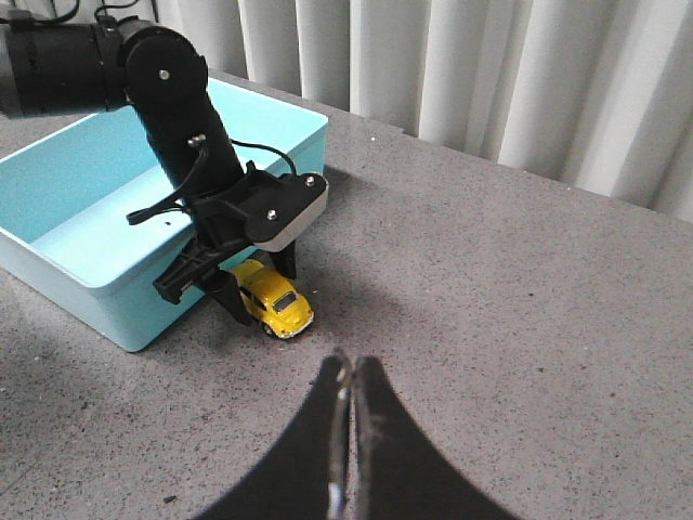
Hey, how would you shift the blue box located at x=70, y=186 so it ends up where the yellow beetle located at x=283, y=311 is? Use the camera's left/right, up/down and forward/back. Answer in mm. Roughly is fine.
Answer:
right: 262mm, then down: 129mm, then back: 132mm
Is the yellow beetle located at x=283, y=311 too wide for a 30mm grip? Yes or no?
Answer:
yes
